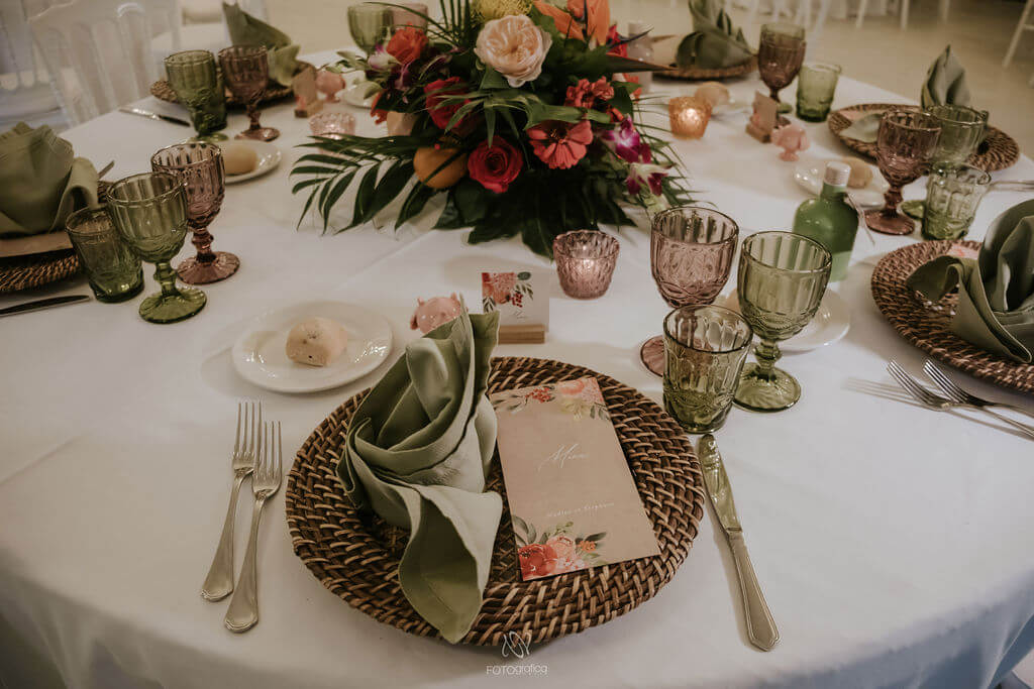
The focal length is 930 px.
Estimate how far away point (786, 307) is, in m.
0.820
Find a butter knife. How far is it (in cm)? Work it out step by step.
Location: (736, 545)
Opposite edges: (703, 437), (769, 650)
Size in pixels = √((769 − 703)² + (650 − 437)²) = 223 px
Real size ≈ 16.9 cm
Depth = focal length × real size ÷ size in pixels = 930 × 16.9 ÷ 223 = 70.5 cm
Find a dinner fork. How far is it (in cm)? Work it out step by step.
Location: (263, 491)
Opposite edges: (238, 630), (277, 422)
Size in pixels = √((277 − 238)² + (630 − 422)²) = 212 px
Real size ≈ 17.3 cm
Depth = focal length × real size ÷ size in pixels = 930 × 17.3 ÷ 212 = 75.9 cm
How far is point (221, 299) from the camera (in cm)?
103.4
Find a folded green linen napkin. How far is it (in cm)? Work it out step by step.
Location: (433, 469)
Opposite edges: (430, 333), (445, 640)
Size in pixels = √((445 − 430)² + (640 − 333)²) = 307 px
Real size ≈ 22.7 cm
Depth = focal length × real size ÷ size in pixels = 930 × 22.7 ÷ 307 = 68.8 cm
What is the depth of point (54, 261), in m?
1.045
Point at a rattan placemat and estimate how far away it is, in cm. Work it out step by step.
Location: (506, 598)
Opposite edges: (295, 546), (701, 505)
Size in pixels = √((701 − 295)² + (546 − 505)²) = 408 px
Real size ≈ 30.2 cm
Depth = focal length × real size ÷ size in pixels = 930 × 30.2 ÷ 408 = 68.8 cm
